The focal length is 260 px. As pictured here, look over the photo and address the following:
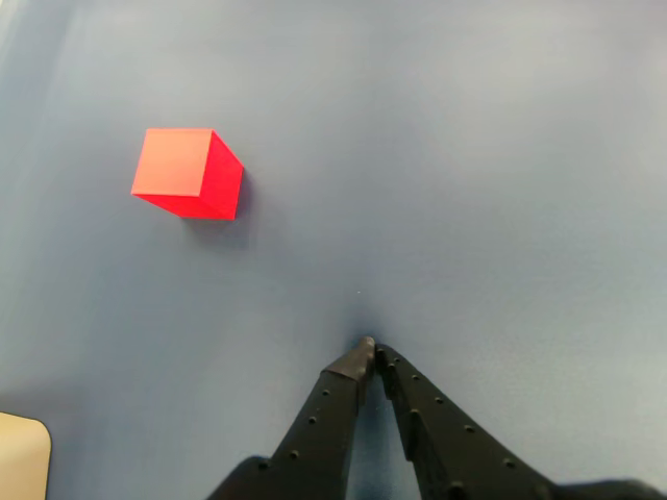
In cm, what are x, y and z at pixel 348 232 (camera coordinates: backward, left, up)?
(-14.7, -1.3, 1.0)

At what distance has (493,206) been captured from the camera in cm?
14.1

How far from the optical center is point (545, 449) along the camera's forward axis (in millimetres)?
117

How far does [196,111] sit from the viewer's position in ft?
0.576

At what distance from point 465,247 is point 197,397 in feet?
0.541

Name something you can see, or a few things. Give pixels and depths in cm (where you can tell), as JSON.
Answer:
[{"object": "box", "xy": [21, 458]}, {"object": "cube", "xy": [189, 173], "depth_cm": 12.8}]

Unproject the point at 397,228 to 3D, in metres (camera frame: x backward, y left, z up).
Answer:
(-0.144, -0.040, 0.012)

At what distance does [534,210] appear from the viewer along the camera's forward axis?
138mm

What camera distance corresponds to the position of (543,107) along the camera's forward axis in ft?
0.488

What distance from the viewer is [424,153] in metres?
0.151

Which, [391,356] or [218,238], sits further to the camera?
[218,238]

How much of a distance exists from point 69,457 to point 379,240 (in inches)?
8.39

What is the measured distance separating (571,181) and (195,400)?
236 millimetres

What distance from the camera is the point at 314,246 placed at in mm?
147

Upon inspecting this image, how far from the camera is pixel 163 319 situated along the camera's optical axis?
0.149 m

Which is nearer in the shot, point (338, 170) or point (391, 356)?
point (391, 356)

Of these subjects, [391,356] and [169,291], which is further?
[169,291]

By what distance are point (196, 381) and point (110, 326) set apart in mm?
64
